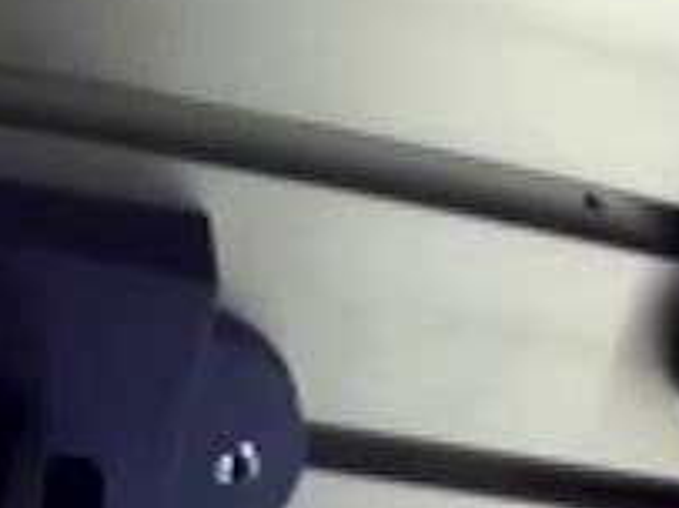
> camera to pixel (423, 101) distance pls
a) 4.5 inches
b) 12.5 inches
c) 20.8 inches
d) 7.6 inches
d
> Give me the range from the camera to pixel (573, 449).
a) 5.8 inches
b) 13.1 inches
c) 8.7 inches
c
> quick q: pixel (312, 382) under 13 inches from the cam?
a) Yes
b) No
a
> What is the distance between the camera and pixel (543, 459)?
a) 9.1 inches
b) 6.1 inches
a
> Can you tell how far pixel (479, 165) is from the camera?
a) 8.1 inches
b) 4.7 inches
c) 14.0 inches
d) 2.7 inches
a
> Could you estimate how far pixel (329, 472) is from the camera?
a) 1.8 inches
b) 8.6 inches
c) 3.9 inches
b
> Work out how far pixel (366, 182) is from the camera's viewpoint.
a) 8.0 inches
b) 2.8 inches
c) 4.7 inches
d) 13.4 inches
a
